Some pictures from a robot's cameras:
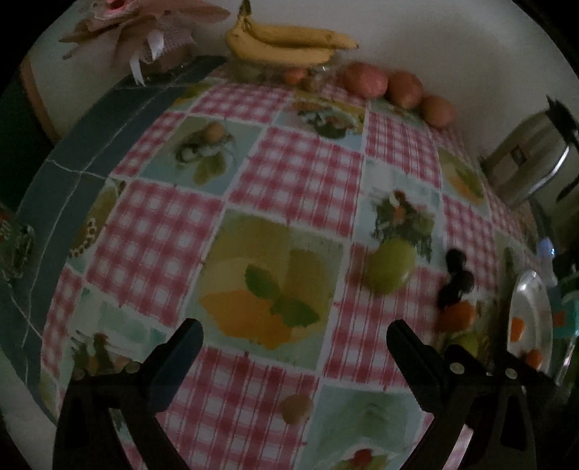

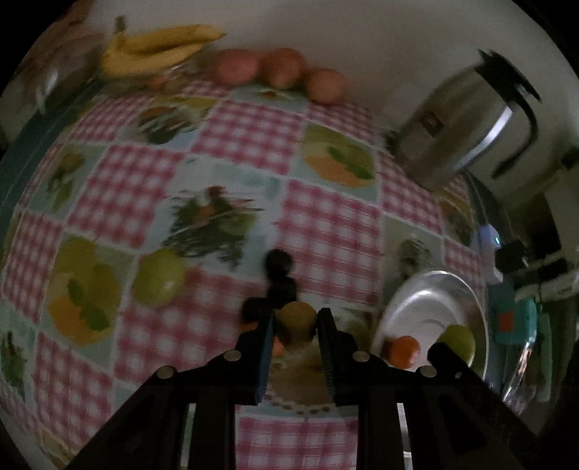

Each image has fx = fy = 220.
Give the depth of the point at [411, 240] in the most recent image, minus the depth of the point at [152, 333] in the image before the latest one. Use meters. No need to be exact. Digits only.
0.12
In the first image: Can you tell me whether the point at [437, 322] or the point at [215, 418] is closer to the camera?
point at [215, 418]
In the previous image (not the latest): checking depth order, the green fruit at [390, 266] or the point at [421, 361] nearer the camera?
point at [421, 361]
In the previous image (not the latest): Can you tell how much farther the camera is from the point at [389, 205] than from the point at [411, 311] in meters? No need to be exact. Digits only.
0.05
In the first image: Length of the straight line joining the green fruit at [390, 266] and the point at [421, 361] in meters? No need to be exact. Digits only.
0.11
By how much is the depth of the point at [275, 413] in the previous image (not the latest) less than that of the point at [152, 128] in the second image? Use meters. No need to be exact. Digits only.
0.10
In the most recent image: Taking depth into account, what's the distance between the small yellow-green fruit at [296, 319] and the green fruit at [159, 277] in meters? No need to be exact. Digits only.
0.11
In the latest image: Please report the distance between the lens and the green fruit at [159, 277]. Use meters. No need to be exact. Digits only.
0.15
